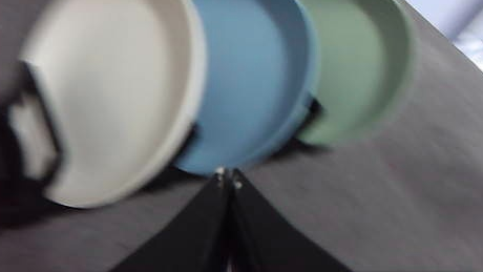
Operator: What's the distance between the gripper's fingertips and the blue plate at (260,36) (m)? Reply in plain English.
Robot: 0.331 metres from the fingertips.
Operator: What's the distance between the gripper's fingertips and the sage-green plate at (361,24) (m)? Reply in plain English.
Robot: 0.446 metres from the fingertips.
